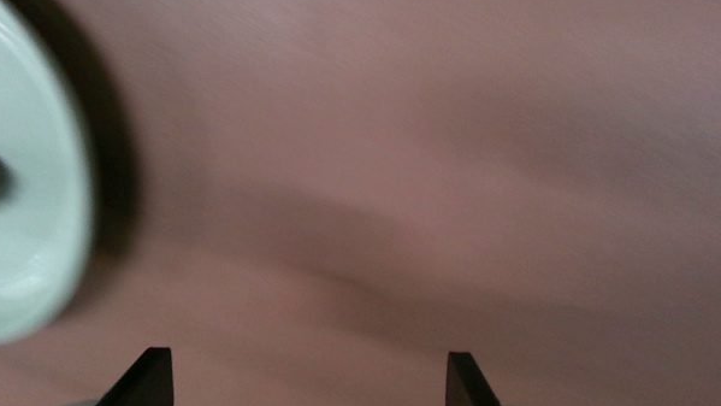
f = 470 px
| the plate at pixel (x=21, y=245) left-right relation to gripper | left |
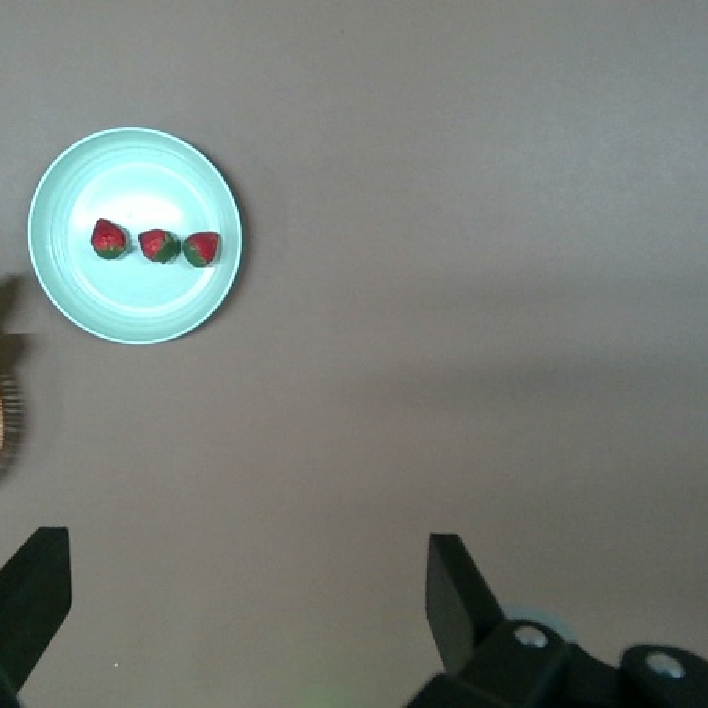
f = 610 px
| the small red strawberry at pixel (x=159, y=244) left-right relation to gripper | left |
